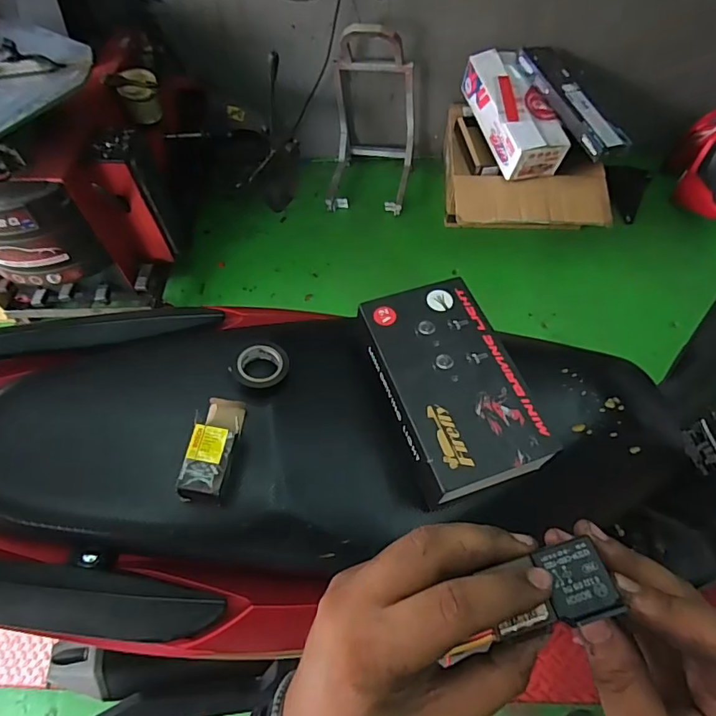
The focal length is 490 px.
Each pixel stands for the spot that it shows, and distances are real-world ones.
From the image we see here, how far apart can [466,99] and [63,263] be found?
158.8 cm

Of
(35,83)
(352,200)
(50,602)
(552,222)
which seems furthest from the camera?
(352,200)

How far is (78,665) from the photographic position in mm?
717

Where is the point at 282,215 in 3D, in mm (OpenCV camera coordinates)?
(-324, -617, 2122)

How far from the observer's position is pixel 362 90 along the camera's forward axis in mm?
2092

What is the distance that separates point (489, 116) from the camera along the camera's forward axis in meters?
1.80

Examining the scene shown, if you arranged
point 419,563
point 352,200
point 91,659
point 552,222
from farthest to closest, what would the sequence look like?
1. point 352,200
2. point 552,222
3. point 91,659
4. point 419,563

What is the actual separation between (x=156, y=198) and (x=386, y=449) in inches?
56.65

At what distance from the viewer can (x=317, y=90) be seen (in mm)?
2045

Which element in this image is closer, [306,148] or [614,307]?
[614,307]

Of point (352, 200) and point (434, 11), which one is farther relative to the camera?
point (352, 200)

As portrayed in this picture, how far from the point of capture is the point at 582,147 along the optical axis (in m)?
1.69

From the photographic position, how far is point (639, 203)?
82.08 inches

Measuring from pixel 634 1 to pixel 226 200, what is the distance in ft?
5.94

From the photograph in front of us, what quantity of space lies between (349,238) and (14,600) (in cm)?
180.6

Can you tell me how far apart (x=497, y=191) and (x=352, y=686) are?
1772 millimetres

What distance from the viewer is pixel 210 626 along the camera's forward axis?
1.415ft

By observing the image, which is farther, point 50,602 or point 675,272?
point 675,272

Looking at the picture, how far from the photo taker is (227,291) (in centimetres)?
192.5

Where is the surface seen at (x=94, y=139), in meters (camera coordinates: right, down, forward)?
(-0.780, -0.646, 1.455)

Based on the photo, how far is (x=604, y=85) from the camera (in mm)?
2169

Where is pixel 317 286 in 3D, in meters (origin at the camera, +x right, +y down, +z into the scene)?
(-0.158, -0.283, 1.932)

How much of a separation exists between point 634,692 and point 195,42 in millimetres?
2442
